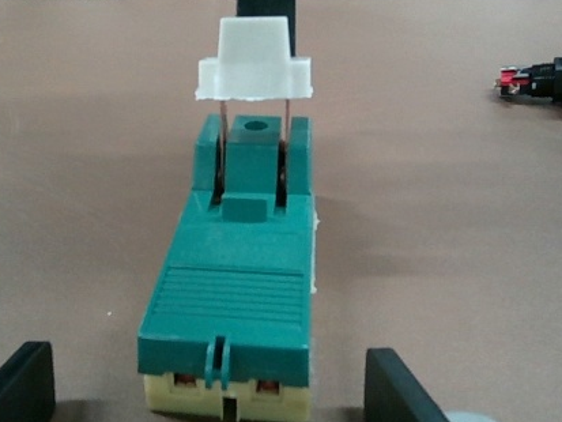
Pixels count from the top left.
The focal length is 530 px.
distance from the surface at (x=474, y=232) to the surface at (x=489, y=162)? Roughly 68 mm in a straight line.
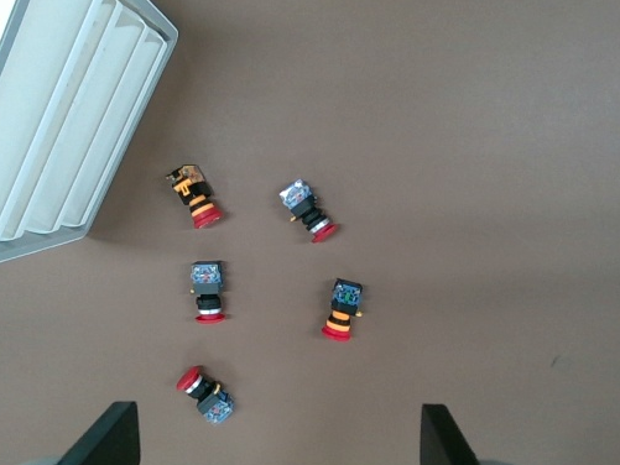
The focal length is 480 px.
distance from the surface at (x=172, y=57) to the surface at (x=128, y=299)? Roughly 317 mm in a straight line.
